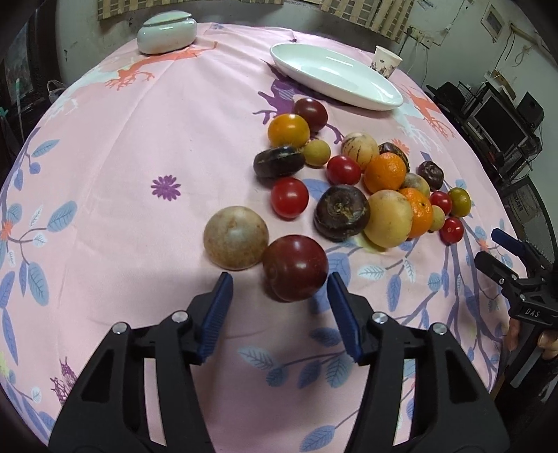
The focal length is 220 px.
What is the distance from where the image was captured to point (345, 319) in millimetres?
82

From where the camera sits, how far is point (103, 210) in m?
0.130

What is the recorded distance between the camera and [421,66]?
0.874 meters

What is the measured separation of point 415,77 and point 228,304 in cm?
159.9

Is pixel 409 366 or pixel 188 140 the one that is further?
pixel 188 140

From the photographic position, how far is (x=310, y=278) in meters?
0.110

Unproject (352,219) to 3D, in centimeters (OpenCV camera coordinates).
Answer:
(5.2, -0.1, 14.4)

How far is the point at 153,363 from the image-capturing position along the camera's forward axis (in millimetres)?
93

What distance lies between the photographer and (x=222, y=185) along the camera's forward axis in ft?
0.551

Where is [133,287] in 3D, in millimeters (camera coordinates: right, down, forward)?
(-97, 44, 113)

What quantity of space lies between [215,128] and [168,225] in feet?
0.381

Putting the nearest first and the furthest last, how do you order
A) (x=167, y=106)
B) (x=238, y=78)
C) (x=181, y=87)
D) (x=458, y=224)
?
(x=458, y=224) → (x=167, y=106) → (x=181, y=87) → (x=238, y=78)

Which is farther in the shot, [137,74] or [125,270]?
[137,74]

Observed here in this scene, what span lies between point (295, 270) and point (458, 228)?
205mm

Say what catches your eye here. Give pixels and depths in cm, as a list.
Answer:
- dark red fruit (295, 267): 11.0 cm

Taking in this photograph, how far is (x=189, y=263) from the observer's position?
0.131m

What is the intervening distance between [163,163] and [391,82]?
0.583m

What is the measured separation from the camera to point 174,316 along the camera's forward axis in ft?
0.237
